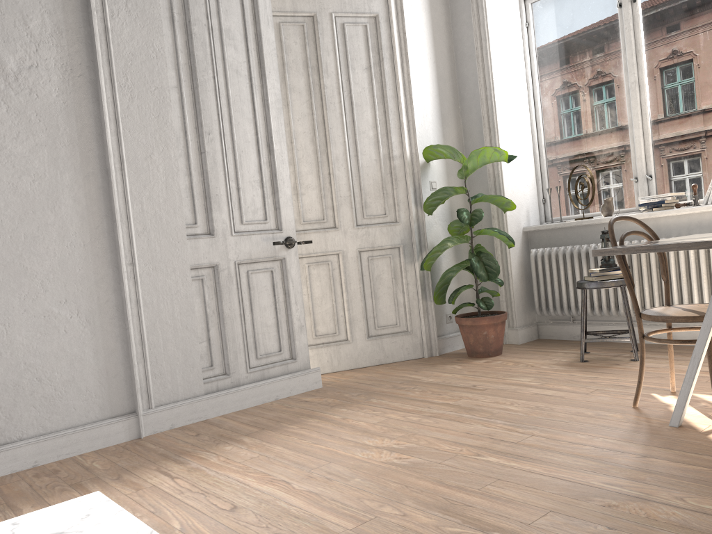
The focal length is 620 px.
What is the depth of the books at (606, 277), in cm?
414.5
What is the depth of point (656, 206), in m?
4.369
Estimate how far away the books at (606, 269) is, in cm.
413.5
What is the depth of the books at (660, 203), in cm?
437.7
